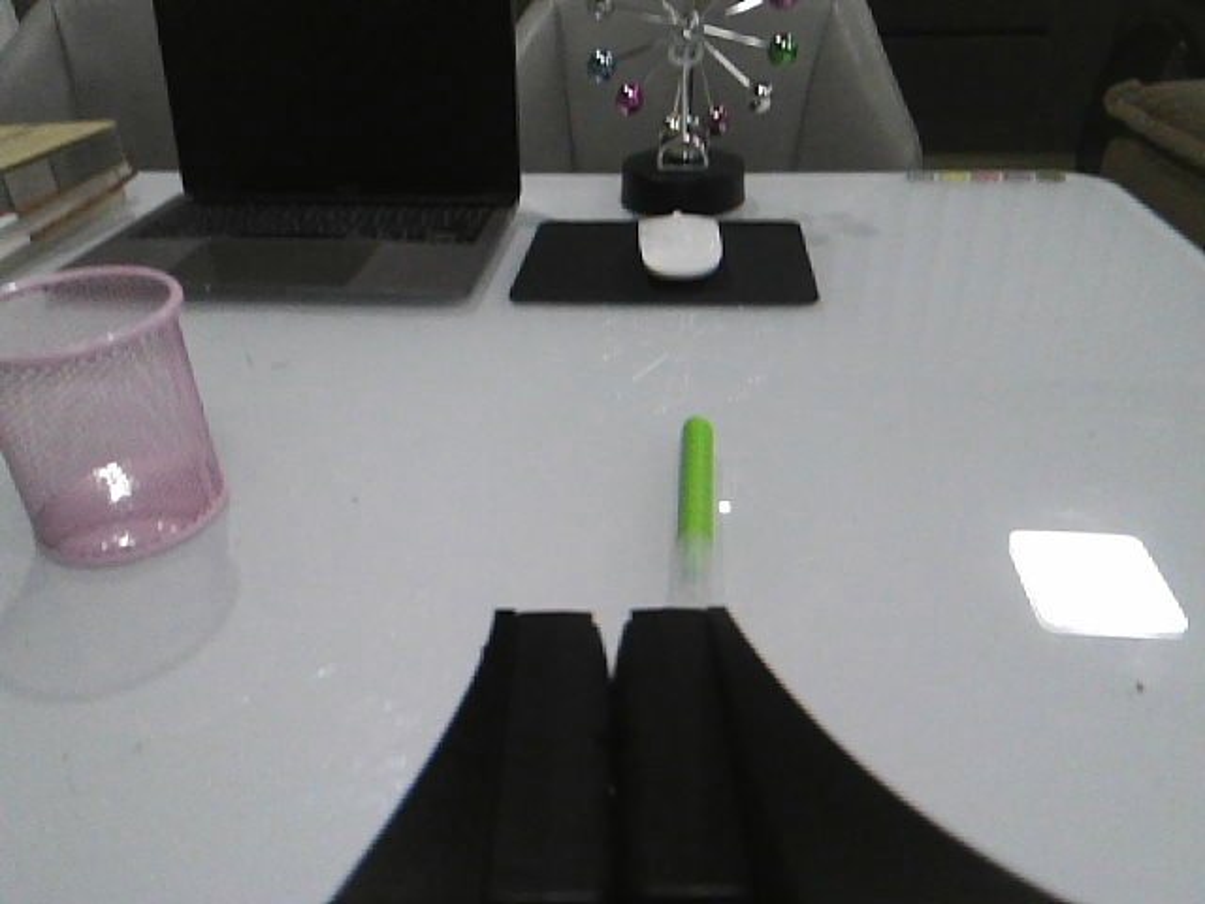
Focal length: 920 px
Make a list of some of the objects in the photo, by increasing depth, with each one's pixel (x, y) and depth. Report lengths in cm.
pink mesh cup: [106, 445], 37.6 cm
green marker: [697, 488], 41.3 cm
white computer mouse: [678, 245], 64.2 cm
black mouse pad: [765, 262], 67.0 cm
book: [38, 161], 71.6 cm
colorful ball desk ornament: [684, 172], 75.8 cm
book: [100, 193], 79.0 cm
black laptop: [328, 147], 79.2 cm
gray chair: [840, 106], 92.9 cm
gray chair: [66, 59], 111.7 cm

